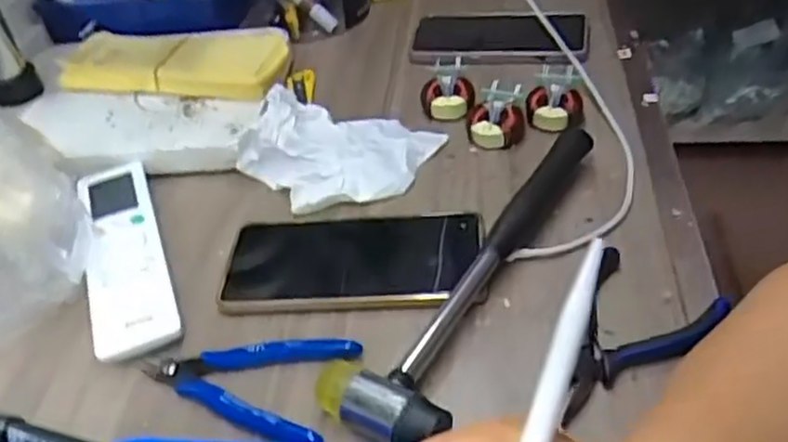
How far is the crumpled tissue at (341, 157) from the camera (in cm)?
54.9
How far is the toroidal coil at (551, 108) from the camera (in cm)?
57.1
